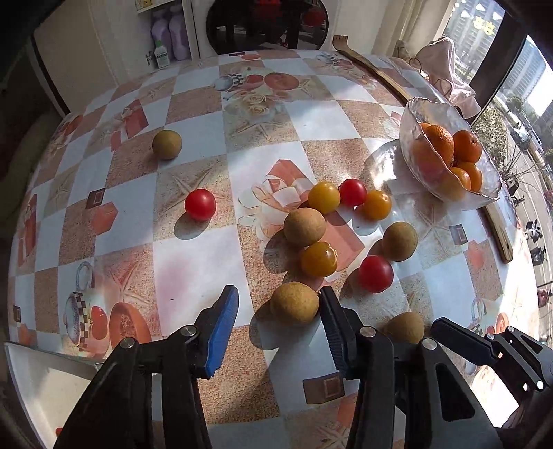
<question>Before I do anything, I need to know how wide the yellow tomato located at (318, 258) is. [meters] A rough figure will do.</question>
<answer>0.02 meters</answer>
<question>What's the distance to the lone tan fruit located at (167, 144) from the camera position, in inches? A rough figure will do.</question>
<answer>6 inches</answer>
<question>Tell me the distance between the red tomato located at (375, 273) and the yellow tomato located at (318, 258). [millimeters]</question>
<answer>36 millimeters</answer>
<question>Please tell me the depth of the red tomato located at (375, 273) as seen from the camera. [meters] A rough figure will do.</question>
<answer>0.12 meters</answer>
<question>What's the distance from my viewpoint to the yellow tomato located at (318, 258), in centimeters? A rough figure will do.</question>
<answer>12 centimeters</answer>
